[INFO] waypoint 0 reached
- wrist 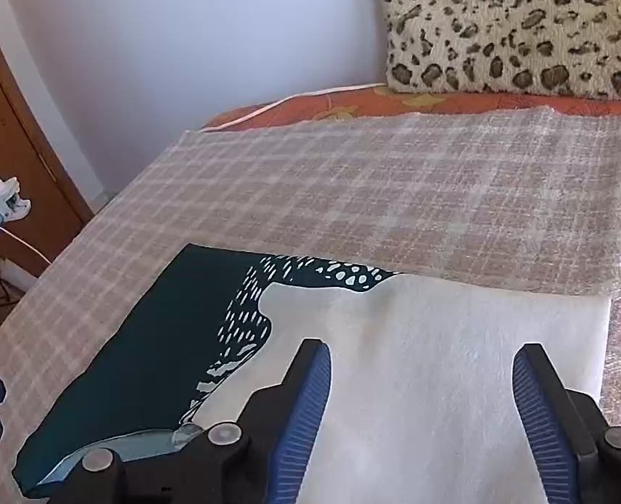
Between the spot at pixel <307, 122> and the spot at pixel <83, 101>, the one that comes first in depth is the spot at pixel <307, 122>.
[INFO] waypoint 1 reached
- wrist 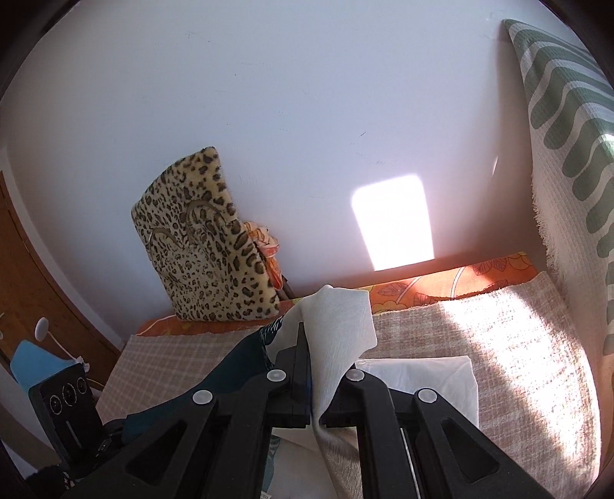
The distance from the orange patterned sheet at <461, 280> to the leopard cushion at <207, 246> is 0.466 meters.
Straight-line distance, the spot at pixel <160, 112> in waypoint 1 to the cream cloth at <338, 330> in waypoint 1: 0.527 meters.
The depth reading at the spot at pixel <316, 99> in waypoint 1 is 0.303 meters.
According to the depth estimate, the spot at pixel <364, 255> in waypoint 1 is 0.481 meters from the camera.
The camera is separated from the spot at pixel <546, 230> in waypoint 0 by 0.224 meters.
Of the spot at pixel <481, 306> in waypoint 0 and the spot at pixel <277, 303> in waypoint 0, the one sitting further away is the spot at pixel <277, 303> in waypoint 0.
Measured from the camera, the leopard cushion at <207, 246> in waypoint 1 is 0.442 meters away.
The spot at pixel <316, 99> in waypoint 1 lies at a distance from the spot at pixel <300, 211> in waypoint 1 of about 0.213 meters.
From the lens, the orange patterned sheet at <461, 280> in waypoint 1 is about 0.323 meters away.
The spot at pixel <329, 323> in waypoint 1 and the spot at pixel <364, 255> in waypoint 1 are 0.401 meters apart.
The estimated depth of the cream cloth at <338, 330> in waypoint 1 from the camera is 0.094 meters.
